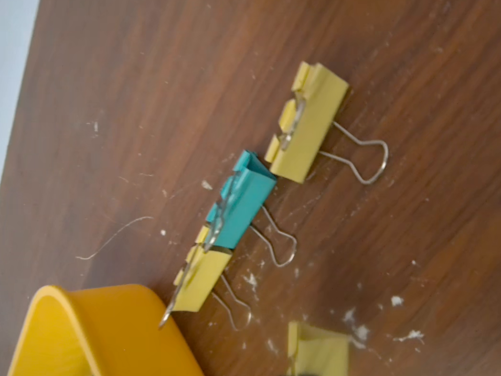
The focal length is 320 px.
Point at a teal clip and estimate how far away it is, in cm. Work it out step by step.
Location: (250, 183)
Endpoints: (214, 245), (262, 163)
Size in the image = √((262 − 214)² + (245 − 163)²) = 95 px
True size ≈ 5.3 cm
Depth = focal length × true size / size in the image = 320 × 5.3 / 95 = 17.9 cm
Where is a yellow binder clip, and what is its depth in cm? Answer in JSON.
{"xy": [320, 90], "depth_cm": 14.7}
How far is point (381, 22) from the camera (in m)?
0.146
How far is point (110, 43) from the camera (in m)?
0.286
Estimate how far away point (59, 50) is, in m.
0.347
